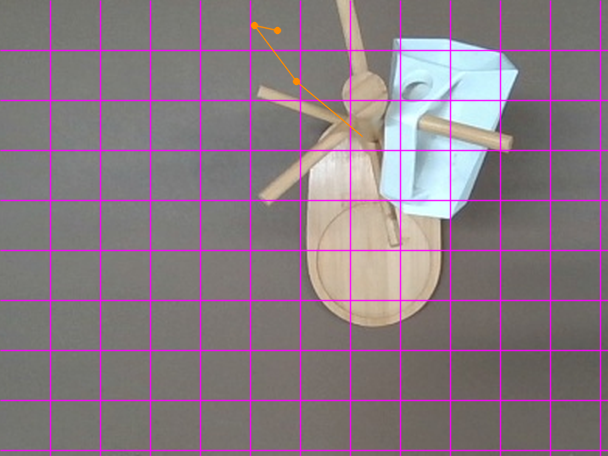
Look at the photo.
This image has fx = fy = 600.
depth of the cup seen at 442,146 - 14.4 in.
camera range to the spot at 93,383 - 26.4 in.
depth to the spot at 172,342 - 25.8 in.
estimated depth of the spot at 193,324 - 25.7 in.
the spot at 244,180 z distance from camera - 25.2 in.
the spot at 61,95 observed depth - 26.0 in.
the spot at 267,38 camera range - 24.8 in.
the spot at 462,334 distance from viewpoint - 24.2 in.
